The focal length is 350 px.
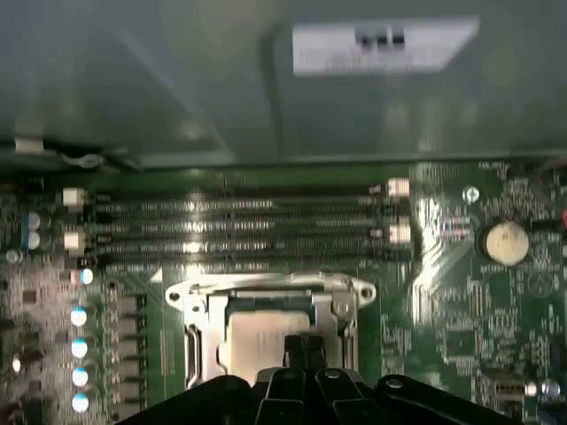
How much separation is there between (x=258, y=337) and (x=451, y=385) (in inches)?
3.83

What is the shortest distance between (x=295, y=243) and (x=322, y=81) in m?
0.10

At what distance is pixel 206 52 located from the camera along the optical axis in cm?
6.5

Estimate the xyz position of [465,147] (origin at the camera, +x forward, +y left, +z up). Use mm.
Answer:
(149, -78, 29)

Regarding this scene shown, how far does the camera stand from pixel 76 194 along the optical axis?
15.8cm

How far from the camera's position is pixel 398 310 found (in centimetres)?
17.1

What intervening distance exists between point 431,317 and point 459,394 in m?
0.04

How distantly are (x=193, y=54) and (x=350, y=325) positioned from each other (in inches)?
5.45

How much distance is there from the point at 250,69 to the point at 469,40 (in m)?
0.04

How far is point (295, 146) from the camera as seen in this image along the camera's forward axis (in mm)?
140

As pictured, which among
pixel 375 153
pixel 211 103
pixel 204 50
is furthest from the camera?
pixel 375 153

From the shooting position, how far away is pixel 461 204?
17.0 centimetres

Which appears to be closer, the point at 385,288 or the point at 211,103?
the point at 211,103

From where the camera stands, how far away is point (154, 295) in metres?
0.17

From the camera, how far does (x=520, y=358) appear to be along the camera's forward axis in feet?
0.55

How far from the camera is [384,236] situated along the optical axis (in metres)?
0.16

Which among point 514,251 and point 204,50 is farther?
point 514,251

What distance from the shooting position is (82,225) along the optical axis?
0.16 meters

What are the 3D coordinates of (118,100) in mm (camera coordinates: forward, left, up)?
(91, 42, 30)

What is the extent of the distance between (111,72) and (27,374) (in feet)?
0.57

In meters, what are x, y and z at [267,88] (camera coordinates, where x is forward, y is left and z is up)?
(0.081, 0.003, 0.030)

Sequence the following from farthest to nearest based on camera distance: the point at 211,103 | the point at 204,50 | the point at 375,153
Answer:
1. the point at 375,153
2. the point at 211,103
3. the point at 204,50

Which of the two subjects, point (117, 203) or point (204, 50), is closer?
point (204, 50)
